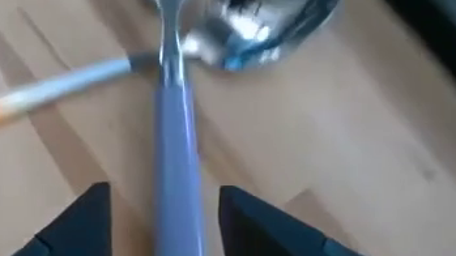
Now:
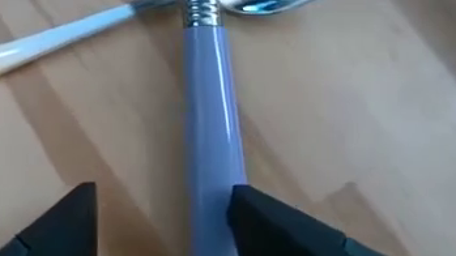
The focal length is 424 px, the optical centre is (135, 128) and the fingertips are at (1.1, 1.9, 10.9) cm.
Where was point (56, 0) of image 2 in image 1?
[68, 49]
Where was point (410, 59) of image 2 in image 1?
[361, 96]
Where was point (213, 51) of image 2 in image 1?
[180, 105]
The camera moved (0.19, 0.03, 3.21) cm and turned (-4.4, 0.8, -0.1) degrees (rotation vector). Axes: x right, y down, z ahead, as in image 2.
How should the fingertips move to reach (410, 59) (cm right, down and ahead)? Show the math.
In image 1: (361, 96)
Lens distortion: small
Without the rotation = (361, 96) rotated by (4.4, -0.8, 0.1) degrees = (355, 64)
Shift in x = 355 − 410 = -55 px
Pixels from centre = 355 − 135 = 220 px
Depth = (focal length × move right − pixels from centre × move ahead) / shift = (424 × 0.19 − 220 × 3.21) / (-55) = (80.56 − 706.2) / (-55) = -625.64 / (-55) = 11.4 cm
Right of the camera = (x − centre x) × depth / focal length = (410 − 135) × 11.4 / 424 = 7.4 cm
Down from the camera = (y − centre y) × depth / focal length = (59 − 128) × 11.4 / 424 = -1.9 cm
Offset = (right, down, depth) − fingertips = (7.4, -1.9, 11.4) − (1.1, 1.9, 10.9) = (6.3, -3.8, 0.5) cm
Would the fingertips close on that exact spot? no
